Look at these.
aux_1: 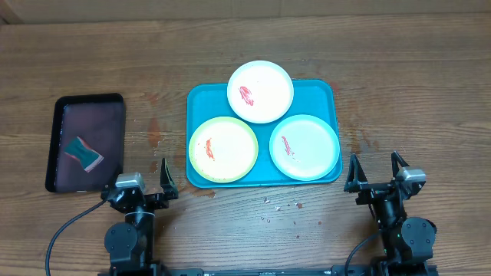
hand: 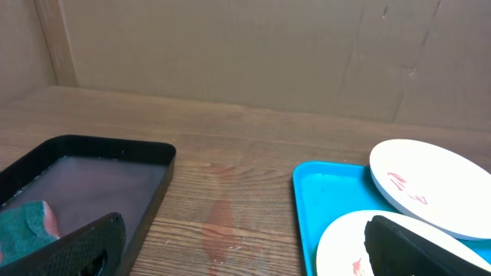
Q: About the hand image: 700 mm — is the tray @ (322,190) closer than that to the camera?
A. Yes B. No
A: A
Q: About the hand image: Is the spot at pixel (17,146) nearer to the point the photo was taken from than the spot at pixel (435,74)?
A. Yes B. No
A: A
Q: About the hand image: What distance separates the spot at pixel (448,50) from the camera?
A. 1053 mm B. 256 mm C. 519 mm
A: C
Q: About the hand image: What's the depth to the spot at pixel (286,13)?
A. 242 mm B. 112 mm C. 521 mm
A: C
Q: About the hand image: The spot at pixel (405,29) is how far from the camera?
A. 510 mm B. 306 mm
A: A
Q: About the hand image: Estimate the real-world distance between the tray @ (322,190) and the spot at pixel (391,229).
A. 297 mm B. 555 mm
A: A
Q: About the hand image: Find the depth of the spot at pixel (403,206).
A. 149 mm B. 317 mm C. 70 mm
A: B
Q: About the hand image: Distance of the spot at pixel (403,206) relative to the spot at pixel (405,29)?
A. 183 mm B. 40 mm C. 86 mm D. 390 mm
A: D
